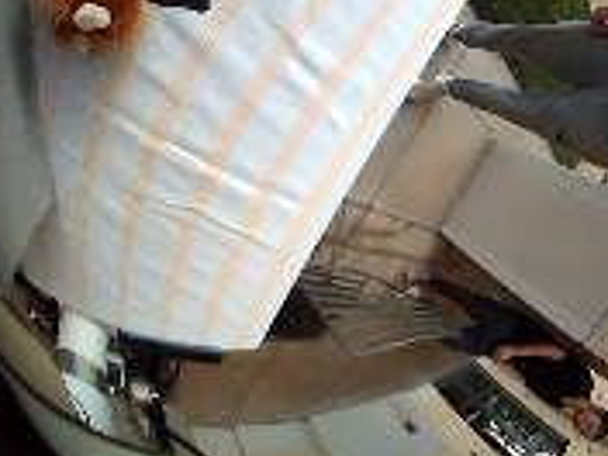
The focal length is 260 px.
Query: The spot at column 298, row 139 nearer to the lens than the spot at column 312, row 8?
Result: Nope
Query: How much distance separates the camera from the spot at column 502, row 295?
Result: 1.43m
Query: Compared with the spot at column 454, row 191, is the spot at column 260, row 67 farther from the camera?
Result: Nope
Query: From this vantage point, how far off is the spot at column 481, row 222?
Result: 1.39m
Query: Is the spot at column 378, row 205 more distant from the camera than 1m?
Result: Yep
